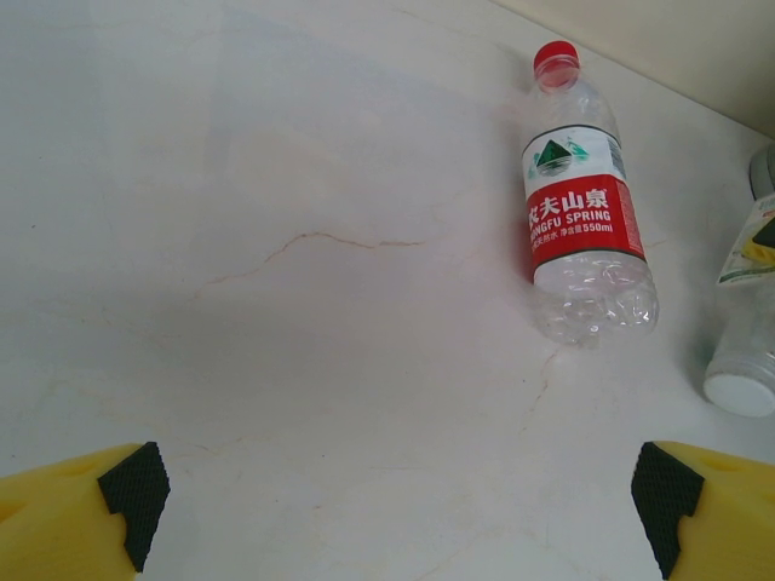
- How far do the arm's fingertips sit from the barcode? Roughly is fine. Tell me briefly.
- Around 27cm to the barcode.
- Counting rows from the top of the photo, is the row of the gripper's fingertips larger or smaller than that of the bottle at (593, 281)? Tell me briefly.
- The row number is larger for the gripper's fingertips.
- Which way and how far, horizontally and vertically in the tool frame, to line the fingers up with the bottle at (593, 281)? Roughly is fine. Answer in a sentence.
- Move the gripper 11cm to the right and 3cm down.
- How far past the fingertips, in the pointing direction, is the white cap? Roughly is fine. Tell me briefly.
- The white cap: 18cm.
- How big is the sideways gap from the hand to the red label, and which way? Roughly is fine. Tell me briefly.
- Maybe 10cm to the right.
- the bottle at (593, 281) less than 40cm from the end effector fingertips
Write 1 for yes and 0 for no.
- 1
